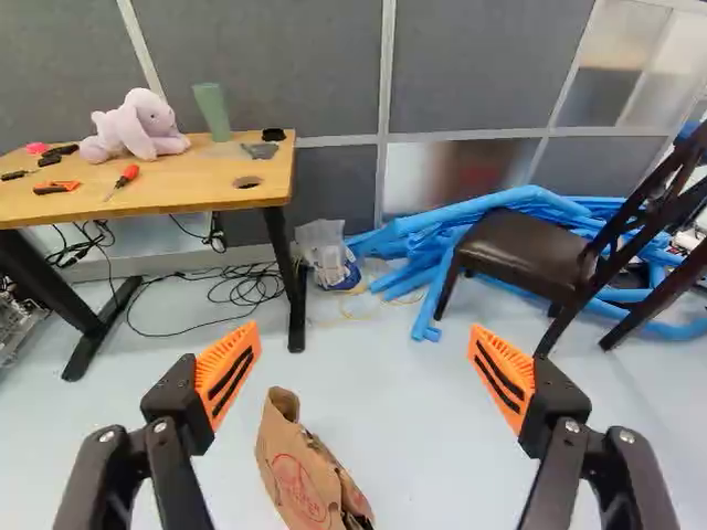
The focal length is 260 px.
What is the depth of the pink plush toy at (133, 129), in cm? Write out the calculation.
Physical size ≈ 18.4 cm
Opposite edges: (131, 90), (135, 156)
Size in pixels = sqrt((135 - 131)^2 + (156 - 90)^2) = 66 px
Distance = focal length * physical size / size in pixels = 260 * 18.4 / 66 = 72.5 cm
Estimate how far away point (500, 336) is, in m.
1.19
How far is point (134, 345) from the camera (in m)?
1.14
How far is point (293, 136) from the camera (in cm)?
97.3
